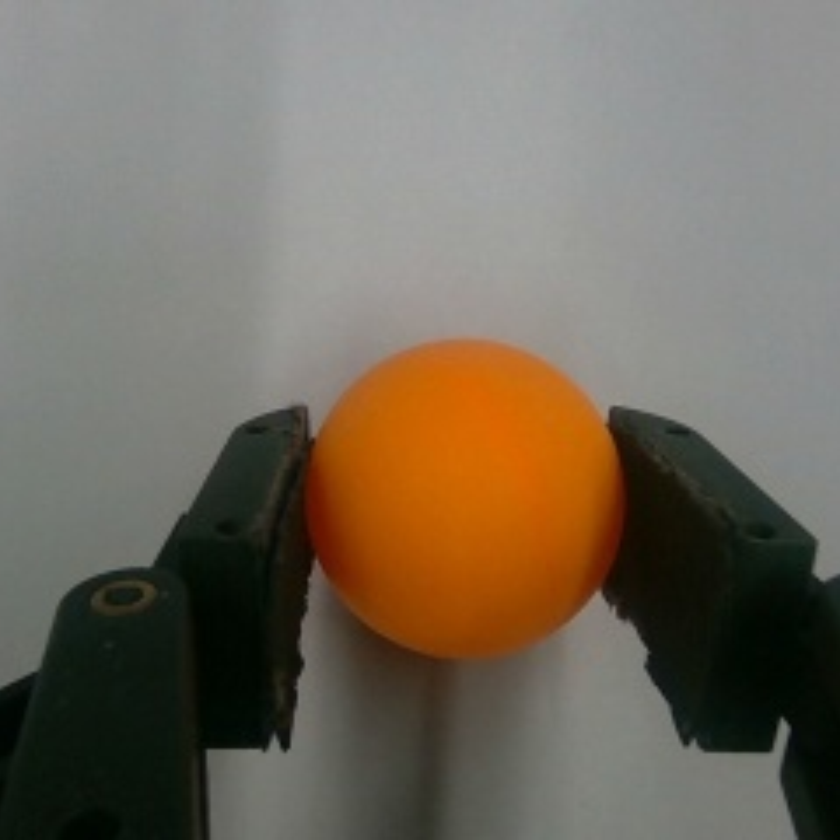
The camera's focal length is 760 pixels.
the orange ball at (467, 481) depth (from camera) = 7.5 cm.
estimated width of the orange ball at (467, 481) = 3.4 cm.
